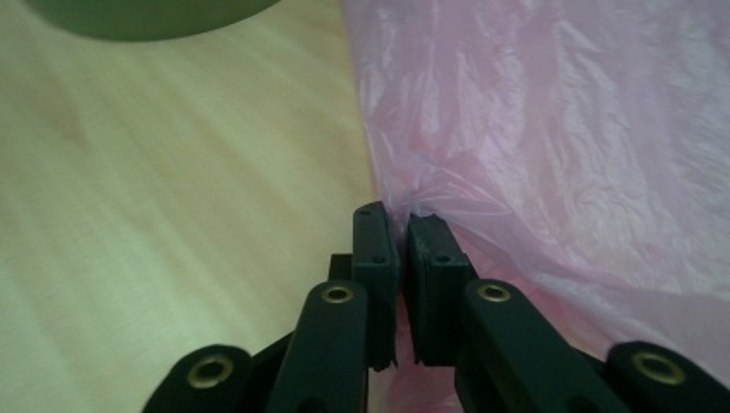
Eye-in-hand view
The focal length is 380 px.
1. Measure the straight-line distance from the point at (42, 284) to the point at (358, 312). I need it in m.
0.108 m.
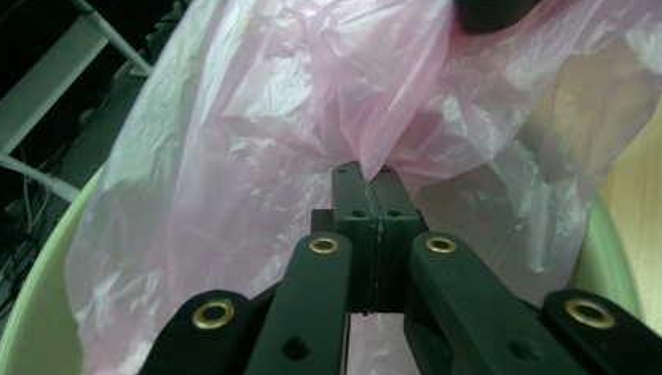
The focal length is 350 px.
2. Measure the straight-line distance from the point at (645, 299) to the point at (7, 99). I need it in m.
2.039 m.
